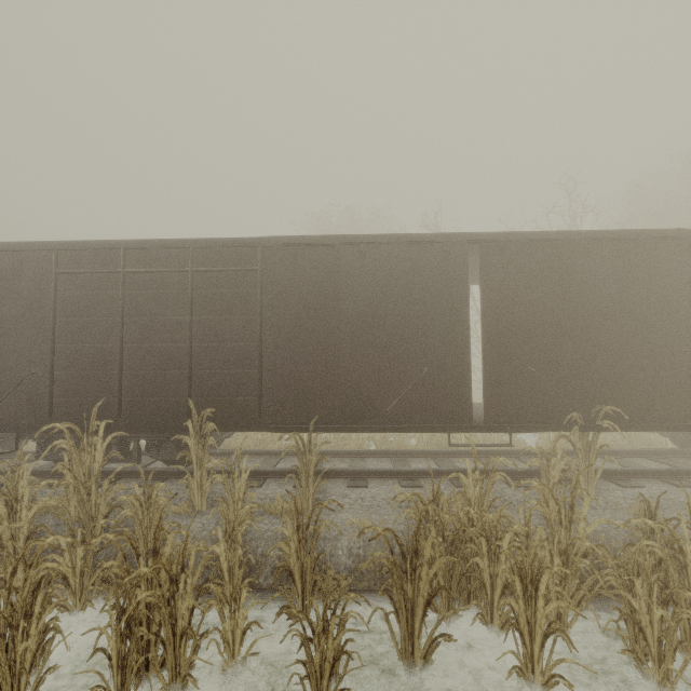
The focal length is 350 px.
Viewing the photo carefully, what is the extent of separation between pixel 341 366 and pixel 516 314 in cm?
337

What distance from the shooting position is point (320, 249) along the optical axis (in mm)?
6578

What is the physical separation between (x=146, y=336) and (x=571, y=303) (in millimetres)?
7988

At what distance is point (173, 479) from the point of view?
7.18 meters

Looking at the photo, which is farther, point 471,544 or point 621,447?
point 621,447

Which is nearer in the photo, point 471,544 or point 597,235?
point 471,544

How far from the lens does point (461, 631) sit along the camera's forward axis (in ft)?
14.0

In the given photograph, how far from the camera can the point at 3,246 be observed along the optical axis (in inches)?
263

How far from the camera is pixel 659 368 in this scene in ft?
20.7

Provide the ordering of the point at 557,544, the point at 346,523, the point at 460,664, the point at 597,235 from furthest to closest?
the point at 597,235 → the point at 346,523 → the point at 557,544 → the point at 460,664

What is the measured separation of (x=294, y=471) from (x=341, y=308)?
3.47 meters

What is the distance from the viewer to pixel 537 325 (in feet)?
20.9

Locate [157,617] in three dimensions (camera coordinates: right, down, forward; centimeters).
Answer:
(-193, 279, 355)

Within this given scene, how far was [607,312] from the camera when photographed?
6.35 meters

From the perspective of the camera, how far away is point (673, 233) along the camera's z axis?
246 inches

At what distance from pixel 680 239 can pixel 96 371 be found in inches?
441

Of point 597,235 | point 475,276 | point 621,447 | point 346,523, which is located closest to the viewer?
point 346,523

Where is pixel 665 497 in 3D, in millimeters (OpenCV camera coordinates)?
(5701, 2701, 6152)

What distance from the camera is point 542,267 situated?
6.42m

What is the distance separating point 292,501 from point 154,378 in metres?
3.45

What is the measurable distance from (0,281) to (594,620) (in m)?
11.2

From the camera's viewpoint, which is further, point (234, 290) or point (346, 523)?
point (234, 290)

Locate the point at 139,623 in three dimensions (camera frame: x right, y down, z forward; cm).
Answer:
(-201, 271, 337)
